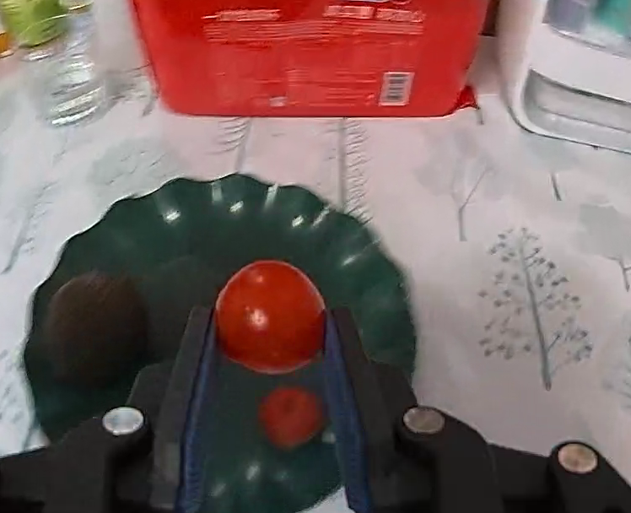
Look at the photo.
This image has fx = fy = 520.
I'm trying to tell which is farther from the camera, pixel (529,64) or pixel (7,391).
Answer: Pixel (529,64).
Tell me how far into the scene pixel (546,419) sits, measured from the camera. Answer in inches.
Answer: Approximately 11.7 in.
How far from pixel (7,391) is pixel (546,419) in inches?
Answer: Approximately 13.7 in.
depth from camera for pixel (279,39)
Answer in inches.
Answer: Approximately 14.5 in.
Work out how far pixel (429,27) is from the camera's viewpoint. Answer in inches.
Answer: Approximately 14.2 in.
